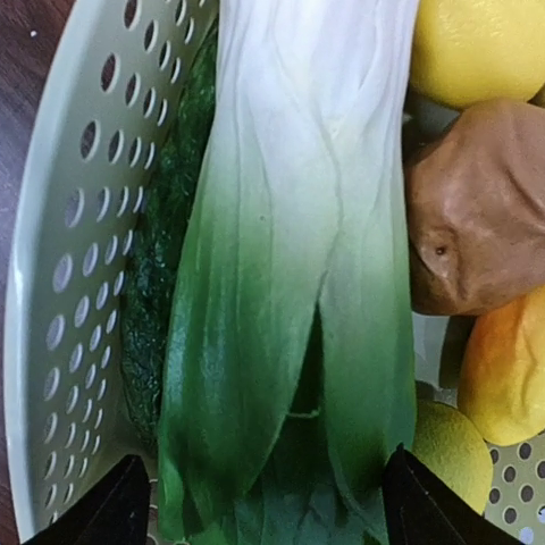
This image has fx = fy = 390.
If a text caption were centered exactly between the green leafy vegetable at column 290, row 285 and the lemon at column 483, row 45, on which side of the caption would the lemon at column 483, row 45 be: left or right?
Answer: Right
A horizontal line sweeps up the photo from the bottom edge. Which of the lemon at column 483, row 45 or the green leafy vegetable at column 290, row 285 does it touch first?
Answer: The green leafy vegetable
In this photo, which edge of the green leafy vegetable at column 290, row 285 faces toward the lemon at column 483, row 45: right or left?
Answer: Right
Reading the image line by line, starting at the top like a page of text, which of the green leafy vegetable at column 290, row 285 or the lemon at column 483, row 45 comes later?
Answer: The green leafy vegetable
